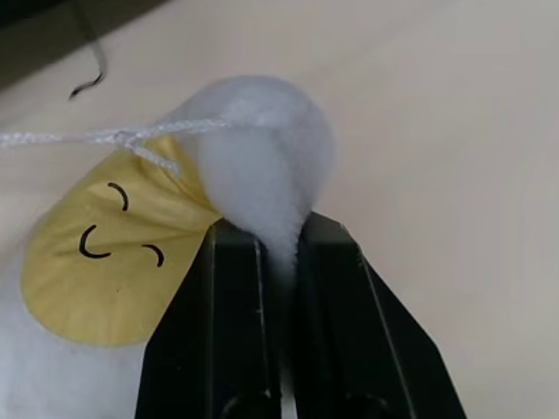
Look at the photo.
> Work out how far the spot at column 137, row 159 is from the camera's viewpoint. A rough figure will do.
~11cm
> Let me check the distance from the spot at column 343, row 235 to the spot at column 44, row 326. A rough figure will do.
~6cm
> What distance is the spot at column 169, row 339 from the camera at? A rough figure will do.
~7cm
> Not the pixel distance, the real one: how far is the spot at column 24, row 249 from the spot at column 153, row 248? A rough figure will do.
~3cm
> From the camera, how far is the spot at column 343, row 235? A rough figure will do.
~8cm
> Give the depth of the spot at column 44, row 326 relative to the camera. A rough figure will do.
~10cm
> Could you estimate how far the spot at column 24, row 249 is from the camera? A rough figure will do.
~11cm
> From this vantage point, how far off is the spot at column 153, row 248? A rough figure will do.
~10cm
